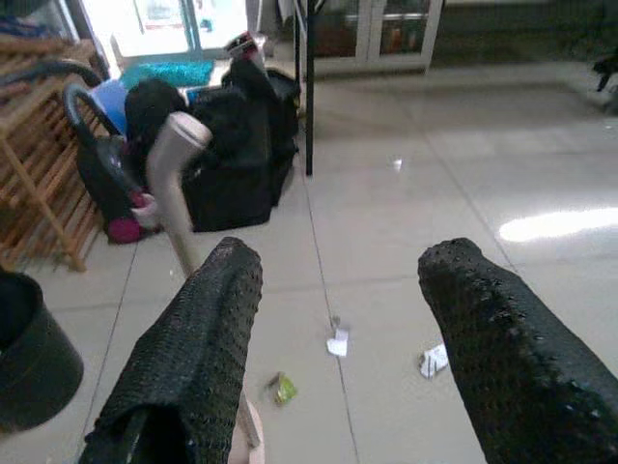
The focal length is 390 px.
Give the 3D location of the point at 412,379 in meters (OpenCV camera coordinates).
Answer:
(0.228, 0.335, 0.864)

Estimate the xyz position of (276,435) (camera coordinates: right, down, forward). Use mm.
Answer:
(-66, 418, 786)

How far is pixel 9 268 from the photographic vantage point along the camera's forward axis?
1.090 meters

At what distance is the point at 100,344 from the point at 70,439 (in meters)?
0.207

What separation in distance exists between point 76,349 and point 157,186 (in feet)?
2.782

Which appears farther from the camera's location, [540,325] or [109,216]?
[109,216]

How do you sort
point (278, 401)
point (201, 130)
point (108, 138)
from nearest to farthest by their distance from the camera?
point (201, 130)
point (278, 401)
point (108, 138)

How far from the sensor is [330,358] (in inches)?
35.65

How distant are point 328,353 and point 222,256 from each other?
0.875 metres

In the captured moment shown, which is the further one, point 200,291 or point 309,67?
point 309,67

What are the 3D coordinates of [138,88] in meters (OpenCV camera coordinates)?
(-0.506, -0.410, 1.156)

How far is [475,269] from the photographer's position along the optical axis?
0.081 meters

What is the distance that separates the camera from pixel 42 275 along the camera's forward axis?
1.099 m

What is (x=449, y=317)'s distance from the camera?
86 mm

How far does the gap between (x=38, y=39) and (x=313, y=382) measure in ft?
4.549

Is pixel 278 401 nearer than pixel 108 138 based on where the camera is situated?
Yes

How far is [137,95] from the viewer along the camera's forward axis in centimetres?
113.3

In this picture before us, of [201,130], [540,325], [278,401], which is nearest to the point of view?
[540,325]

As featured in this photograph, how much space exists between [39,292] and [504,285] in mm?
914

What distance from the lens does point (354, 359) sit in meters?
0.902

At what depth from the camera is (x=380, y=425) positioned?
2.614 feet

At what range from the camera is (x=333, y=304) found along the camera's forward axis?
1.012 m

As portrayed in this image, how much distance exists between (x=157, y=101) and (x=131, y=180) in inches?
9.21
